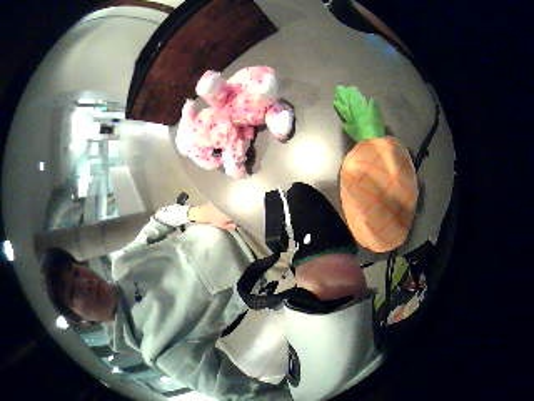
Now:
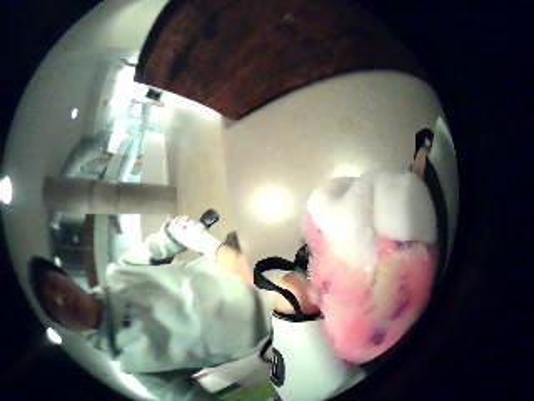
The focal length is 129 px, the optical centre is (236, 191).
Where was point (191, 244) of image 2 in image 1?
[172, 219]
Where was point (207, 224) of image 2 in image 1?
[182, 202]
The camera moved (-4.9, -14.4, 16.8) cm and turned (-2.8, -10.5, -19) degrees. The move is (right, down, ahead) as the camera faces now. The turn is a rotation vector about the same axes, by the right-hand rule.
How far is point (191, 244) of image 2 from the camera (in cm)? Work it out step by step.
Match in image 1: (172, 219)
Lens distortion: too large to triangulate
Estimated depth: about 35.5 cm
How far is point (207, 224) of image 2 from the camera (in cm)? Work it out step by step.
Match in image 1: (182, 202)
Lens distortion: small
With the camera's turn undone = (182, 202) rotated by (2.8, 10.5, 19) degrees = (208, 182)
Shift in y = 182 - 224 = -42 px
Pixels from centre = 182 - 191 = -9 px
Depth = (focal length * move down - pixels from centre * move ahead) / shift = (129 * (-14.4) - (-9) * 16.8) / (-42) = (-1857.6 - (-151.2)) / (-42) = -1706.4 / (-42) = 40.6 cm
